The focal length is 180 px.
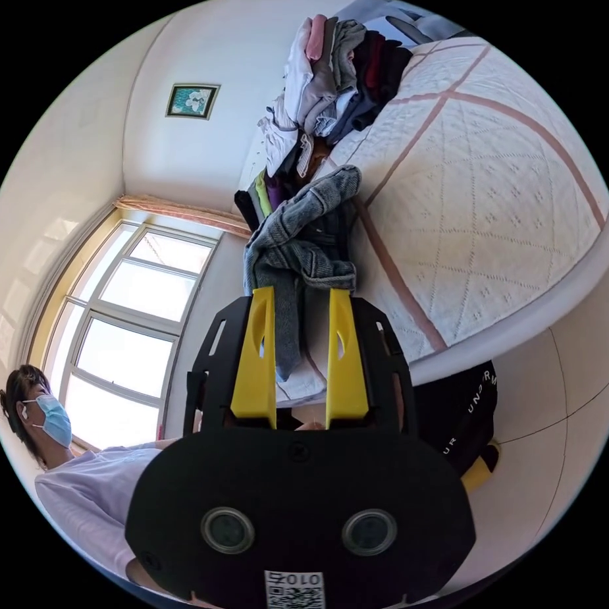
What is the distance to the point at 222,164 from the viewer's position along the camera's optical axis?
1.629 m

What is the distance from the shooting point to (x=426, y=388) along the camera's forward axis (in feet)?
0.796

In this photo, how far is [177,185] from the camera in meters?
1.697

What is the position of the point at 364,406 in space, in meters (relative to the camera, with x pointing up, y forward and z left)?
(-0.037, 0.060, -0.022)

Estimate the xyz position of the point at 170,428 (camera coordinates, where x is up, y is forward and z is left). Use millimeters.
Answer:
(-935, 999, 1041)

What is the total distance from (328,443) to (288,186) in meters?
0.726

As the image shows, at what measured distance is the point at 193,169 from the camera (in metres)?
1.596

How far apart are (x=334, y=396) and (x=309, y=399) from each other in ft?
1.252

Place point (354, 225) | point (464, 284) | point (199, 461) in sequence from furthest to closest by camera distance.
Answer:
point (354, 225), point (464, 284), point (199, 461)

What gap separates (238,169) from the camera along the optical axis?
5.571 feet

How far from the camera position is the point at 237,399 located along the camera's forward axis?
0.062 meters

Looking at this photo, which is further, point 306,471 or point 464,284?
point 464,284

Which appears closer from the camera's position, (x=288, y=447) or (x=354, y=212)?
(x=288, y=447)

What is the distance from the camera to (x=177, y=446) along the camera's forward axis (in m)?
0.040

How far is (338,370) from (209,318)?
1.677 m

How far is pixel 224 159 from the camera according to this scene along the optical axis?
158.6 cm

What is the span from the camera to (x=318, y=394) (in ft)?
1.084

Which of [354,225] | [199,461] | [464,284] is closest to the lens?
[199,461]

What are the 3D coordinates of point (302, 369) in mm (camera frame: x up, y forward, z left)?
(-122, 334, 4)

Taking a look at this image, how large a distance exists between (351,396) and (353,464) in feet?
0.087

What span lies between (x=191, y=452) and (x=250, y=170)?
234.3cm

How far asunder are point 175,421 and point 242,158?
256.1cm

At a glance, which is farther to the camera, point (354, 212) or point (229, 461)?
point (354, 212)
